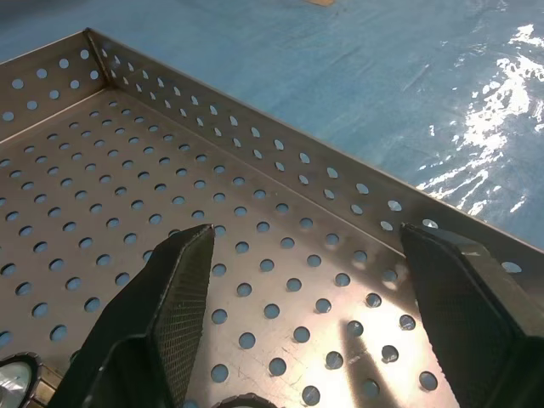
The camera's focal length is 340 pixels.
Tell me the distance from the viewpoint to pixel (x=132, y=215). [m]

Somewhere near 0.167 meters.

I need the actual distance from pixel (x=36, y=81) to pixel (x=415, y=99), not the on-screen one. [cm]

It's about 24.7 centimeters.

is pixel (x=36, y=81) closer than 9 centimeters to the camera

no

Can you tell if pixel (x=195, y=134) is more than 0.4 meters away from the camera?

no

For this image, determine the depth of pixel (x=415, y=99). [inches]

Depth: 8.9 inches.

